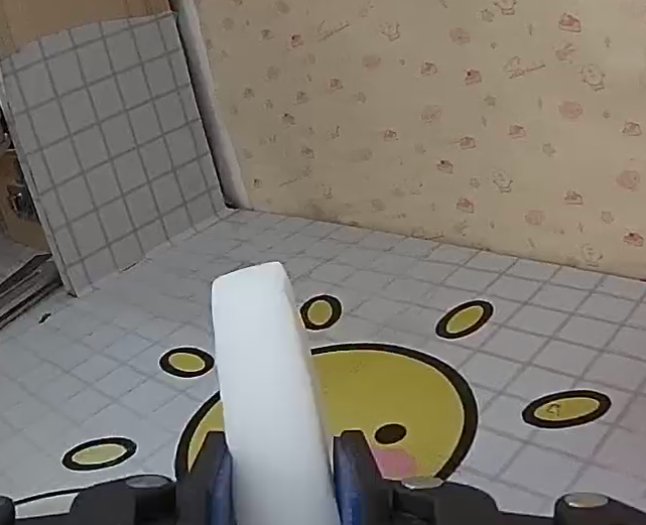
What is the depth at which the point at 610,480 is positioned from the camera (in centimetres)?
23.5

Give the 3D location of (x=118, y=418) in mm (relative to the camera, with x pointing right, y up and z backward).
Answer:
(-93, -71, -329)

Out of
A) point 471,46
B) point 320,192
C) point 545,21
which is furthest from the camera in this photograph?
point 320,192

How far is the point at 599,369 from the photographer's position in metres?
0.290

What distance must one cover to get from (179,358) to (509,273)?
0.560 ft

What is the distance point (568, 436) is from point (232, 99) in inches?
12.90

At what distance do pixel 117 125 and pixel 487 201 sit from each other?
0.777 ft

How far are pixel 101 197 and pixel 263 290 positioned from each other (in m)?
0.337

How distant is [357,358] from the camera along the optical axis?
1.104ft

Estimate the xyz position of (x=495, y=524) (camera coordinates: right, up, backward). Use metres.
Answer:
(0.021, -0.031, -0.085)

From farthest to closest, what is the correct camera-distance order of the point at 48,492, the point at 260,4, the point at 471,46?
the point at 260,4 → the point at 471,46 → the point at 48,492

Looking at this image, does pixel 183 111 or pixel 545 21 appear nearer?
pixel 545 21

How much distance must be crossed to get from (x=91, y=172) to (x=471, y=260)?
239mm

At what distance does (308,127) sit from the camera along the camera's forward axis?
459 mm

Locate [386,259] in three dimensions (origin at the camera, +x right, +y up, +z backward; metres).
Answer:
(0.035, 0.002, -0.418)

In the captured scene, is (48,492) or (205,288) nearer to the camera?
(48,492)

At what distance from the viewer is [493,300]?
1.172 feet

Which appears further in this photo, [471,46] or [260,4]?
[260,4]

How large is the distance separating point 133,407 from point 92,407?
0.073ft

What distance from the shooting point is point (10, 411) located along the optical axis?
0.351m

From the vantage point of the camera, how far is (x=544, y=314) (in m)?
0.335

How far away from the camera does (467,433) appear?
0.275 m

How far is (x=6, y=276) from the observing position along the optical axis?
1.705 feet
